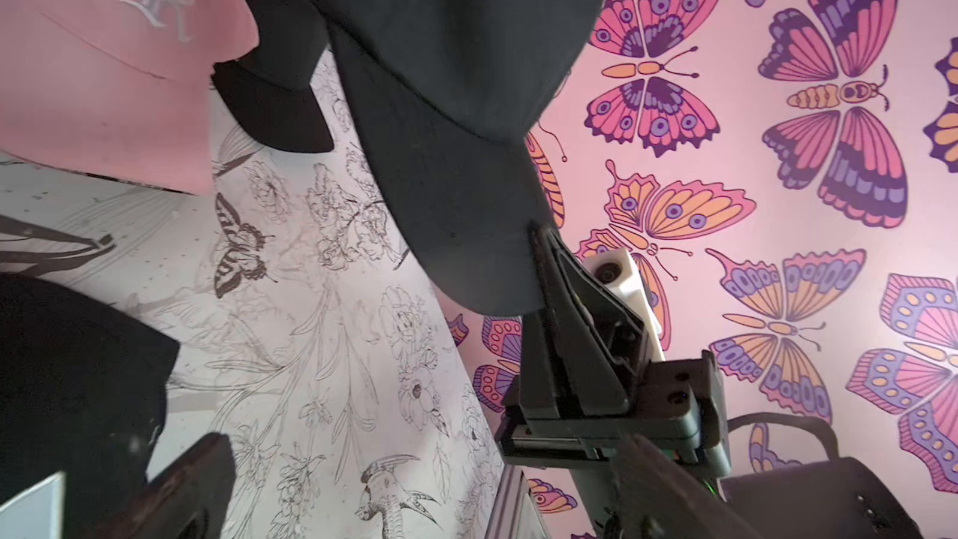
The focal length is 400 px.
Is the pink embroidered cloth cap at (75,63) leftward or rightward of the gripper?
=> left
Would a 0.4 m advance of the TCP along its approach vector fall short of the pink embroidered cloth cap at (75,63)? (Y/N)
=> N
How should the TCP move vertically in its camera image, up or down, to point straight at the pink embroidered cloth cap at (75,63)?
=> up
